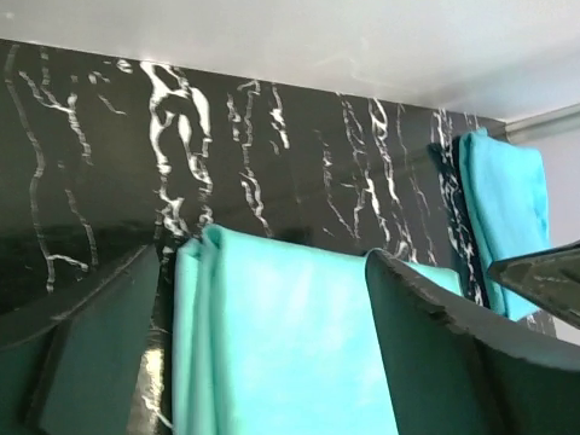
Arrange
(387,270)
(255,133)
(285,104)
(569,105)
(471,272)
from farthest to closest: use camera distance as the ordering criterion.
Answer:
(569,105), (471,272), (285,104), (255,133), (387,270)

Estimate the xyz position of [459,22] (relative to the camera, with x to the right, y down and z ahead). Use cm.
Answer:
(10.2, -11.7, 28.2)

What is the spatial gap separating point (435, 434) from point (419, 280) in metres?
0.04

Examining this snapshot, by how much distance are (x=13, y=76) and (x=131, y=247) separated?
0.09 meters

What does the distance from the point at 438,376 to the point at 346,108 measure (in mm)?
297

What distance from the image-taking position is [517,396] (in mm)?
65

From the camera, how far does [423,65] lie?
35.2 cm

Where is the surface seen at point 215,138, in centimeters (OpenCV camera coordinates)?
(-4.1, -4.4, 25.9)

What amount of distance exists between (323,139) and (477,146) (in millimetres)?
252

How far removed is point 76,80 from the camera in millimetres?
203

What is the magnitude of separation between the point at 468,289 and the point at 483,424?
43.1 centimetres

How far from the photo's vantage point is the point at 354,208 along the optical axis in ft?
1.15

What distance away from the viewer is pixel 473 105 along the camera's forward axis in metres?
0.54

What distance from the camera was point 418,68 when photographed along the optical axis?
13.88 inches

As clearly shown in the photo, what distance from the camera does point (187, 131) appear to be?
9.67 inches

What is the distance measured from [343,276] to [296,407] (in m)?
0.08

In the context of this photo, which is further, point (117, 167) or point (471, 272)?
point (471, 272)

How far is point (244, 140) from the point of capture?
0.906ft

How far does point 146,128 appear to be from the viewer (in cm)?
22.6

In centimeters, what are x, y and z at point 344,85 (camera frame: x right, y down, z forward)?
(4.1, -10.0, 35.3)

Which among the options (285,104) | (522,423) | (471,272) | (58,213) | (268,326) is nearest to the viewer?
(522,423)

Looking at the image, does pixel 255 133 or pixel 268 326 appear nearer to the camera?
pixel 268 326
